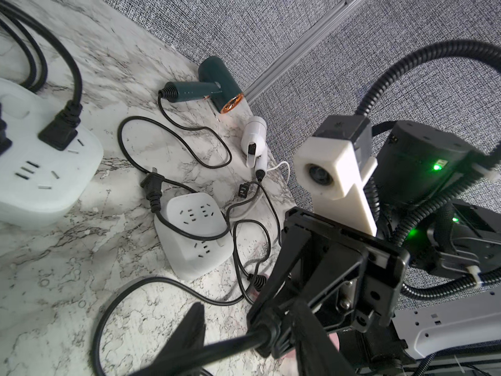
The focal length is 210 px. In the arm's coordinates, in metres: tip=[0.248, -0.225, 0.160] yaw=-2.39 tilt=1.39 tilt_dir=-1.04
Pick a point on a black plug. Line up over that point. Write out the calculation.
Black plug: at (150, 184)
Going straight down, the gripper lands at: (99, 360)
Error right in the image ≈ -0.024 m (as if seen from straight overhead; perspective puts the point's pixel right of the landing spot)
Error up in the image ≈ 0.153 m
Image right, in the arm's axes = (cos(yaw), sin(yaw)) = (cos(-2.39), sin(-2.39)) = (-0.731, -0.683)
Image up, in the arm's axes = (-sin(yaw), cos(yaw)) = (0.683, -0.731)
Move = error right × image right + error up × image up = -0.024 × (-0.731, -0.683) + 0.153 × (0.683, -0.731) = (0.122, -0.095) m
Goal = tip + move = (0.248, -0.225) + (0.122, -0.095) = (0.370, -0.320) m
Distance to move = √(0.122² + (-0.095)²) = 0.155 m
Lined up before moving (within 0.02 m)? 0.155 ≥ 0.02, so no
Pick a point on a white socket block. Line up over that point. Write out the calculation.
White socket block: at (25, 191)
Going straight down, the gripper lands at: (99, 360)
Error right in the image ≈ -0.101 m
Error up in the image ≈ 0.072 m
Image right, in the arm's axes = (cos(yaw), sin(yaw)) = (cos(-2.39), sin(-2.39)) = (-0.731, -0.683)
Image up, in the arm's axes = (-sin(yaw), cos(yaw)) = (0.683, -0.731)
Move = error right × image right + error up × image up = -0.101 × (-0.731, -0.683) + 0.072 × (0.683, -0.731) = (0.123, 0.016) m
Goal = tip + move = (0.248, -0.225) + (0.123, 0.016) = (0.371, -0.209) m
Distance to move = √(0.123² + 0.016²) = 0.124 m
Lined up before moving (within 0.02 m)? 0.124 ≥ 0.02, so no
